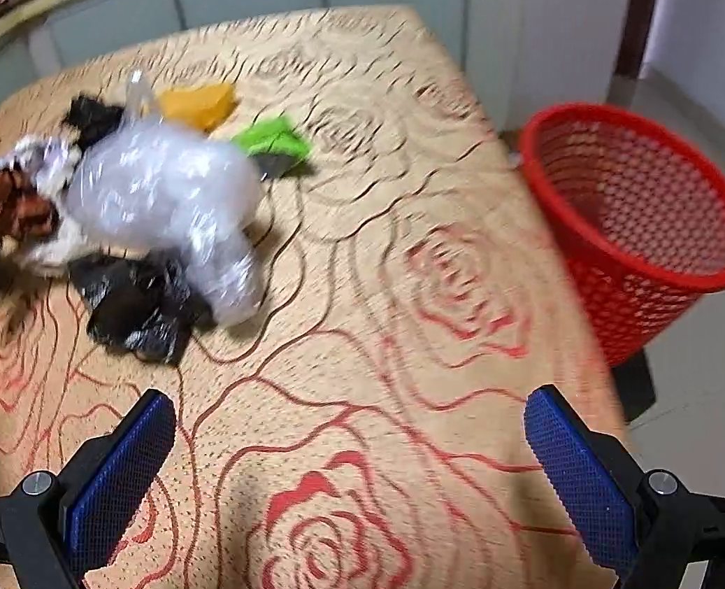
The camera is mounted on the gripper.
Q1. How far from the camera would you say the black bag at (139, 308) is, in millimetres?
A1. 174 mm

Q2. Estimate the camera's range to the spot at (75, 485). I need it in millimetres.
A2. 65 mm

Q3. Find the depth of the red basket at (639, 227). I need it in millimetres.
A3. 368 mm

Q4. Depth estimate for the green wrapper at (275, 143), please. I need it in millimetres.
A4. 252 mm

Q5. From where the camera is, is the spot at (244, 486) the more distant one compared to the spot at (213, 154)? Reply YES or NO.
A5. NO

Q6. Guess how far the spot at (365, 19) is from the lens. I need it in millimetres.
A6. 447 mm

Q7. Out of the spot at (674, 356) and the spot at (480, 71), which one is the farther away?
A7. The spot at (480, 71)

